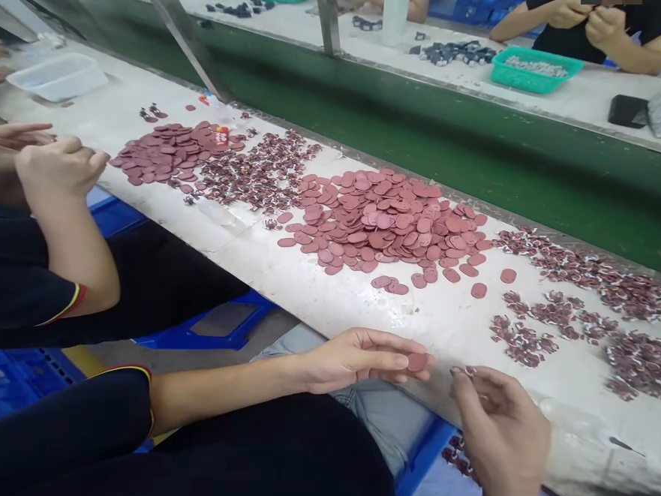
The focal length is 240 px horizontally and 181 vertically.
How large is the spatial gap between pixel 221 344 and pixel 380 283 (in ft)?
2.978

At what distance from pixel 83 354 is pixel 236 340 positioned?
1.014 metres

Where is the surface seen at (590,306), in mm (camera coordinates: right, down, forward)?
(414, 123, 318)

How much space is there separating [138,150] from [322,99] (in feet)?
1.586

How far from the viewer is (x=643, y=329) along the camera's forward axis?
0.944ft

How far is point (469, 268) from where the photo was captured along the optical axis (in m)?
0.376

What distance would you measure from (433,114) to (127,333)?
103.7cm

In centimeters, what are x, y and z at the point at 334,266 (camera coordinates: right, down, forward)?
(1.0, 4.3, 41.3)

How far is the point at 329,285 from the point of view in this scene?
1.316ft

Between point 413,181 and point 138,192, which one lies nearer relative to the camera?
point 413,181

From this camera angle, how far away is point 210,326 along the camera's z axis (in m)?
1.138

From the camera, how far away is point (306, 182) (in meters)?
0.509

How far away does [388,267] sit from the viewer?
396mm

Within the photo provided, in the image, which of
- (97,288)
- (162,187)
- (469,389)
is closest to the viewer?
(469,389)

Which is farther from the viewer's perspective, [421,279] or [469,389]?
[421,279]

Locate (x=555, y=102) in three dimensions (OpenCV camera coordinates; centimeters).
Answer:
(57.8, -49.9, 54.0)

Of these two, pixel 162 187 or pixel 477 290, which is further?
pixel 162 187

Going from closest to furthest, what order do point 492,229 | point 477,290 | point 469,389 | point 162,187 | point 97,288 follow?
point 469,389 → point 477,290 → point 492,229 → point 97,288 → point 162,187

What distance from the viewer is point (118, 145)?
0.646 m

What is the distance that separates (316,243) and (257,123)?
468mm

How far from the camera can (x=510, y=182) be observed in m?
0.455

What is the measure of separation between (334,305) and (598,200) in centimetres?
59.1

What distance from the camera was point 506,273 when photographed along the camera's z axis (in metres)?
0.362
